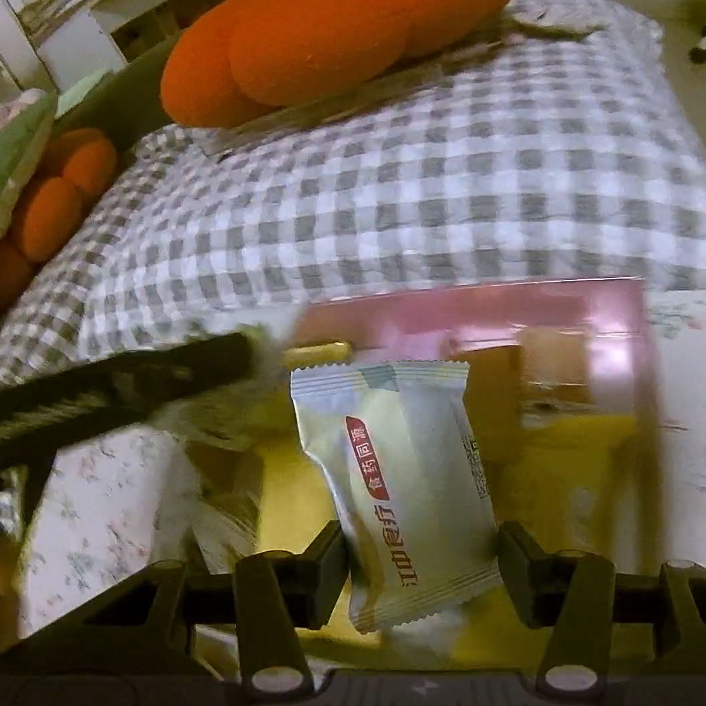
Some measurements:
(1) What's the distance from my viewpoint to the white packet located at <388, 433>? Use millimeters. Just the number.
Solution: 139
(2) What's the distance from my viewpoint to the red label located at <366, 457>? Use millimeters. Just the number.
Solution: 136
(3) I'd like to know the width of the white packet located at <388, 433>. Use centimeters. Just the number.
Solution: 4.4
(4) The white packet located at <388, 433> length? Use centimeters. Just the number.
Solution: 7.3
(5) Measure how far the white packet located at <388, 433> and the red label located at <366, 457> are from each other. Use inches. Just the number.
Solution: 0.4
